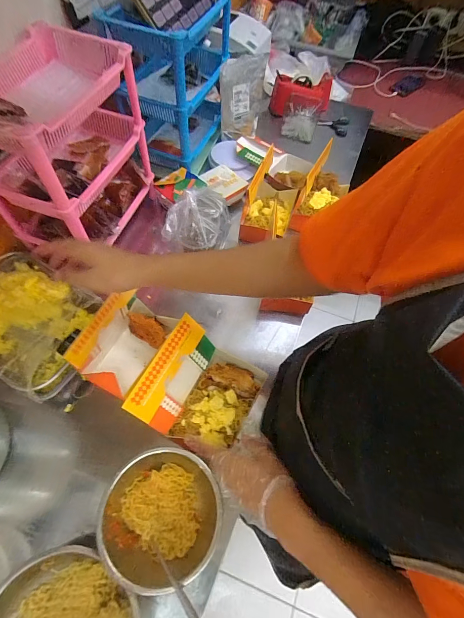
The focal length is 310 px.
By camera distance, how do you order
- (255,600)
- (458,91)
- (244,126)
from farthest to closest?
(458,91) → (255,600) → (244,126)

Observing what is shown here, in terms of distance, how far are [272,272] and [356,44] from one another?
1.447 m

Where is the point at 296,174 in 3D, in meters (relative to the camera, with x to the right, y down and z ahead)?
(0.187, -0.389, 0.891)

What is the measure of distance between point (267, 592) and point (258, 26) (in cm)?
194.6

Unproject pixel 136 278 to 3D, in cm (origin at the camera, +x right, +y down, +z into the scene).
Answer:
(-12.9, -4.1, 41.7)

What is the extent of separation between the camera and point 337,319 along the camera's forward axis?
0.655m

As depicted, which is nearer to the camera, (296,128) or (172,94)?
(172,94)

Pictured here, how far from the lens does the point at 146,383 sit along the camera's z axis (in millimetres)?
473

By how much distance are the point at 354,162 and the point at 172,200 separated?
0.607 m

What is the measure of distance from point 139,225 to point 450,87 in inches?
56.31

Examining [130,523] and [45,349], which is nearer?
[130,523]

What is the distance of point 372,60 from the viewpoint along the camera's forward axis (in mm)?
1298

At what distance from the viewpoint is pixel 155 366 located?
48.3 centimetres

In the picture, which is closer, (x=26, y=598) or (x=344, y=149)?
(x=26, y=598)

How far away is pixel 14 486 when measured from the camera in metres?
0.633

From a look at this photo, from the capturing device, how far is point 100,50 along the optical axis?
555 mm

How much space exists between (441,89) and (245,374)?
1.521 metres

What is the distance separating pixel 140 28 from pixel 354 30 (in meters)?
1.126

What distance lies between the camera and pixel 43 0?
1.827 feet

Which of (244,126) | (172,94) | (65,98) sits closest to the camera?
(65,98)

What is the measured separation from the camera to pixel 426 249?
0.222m

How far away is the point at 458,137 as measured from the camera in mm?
200

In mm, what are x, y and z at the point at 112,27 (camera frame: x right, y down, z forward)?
(-243, -573, 619)
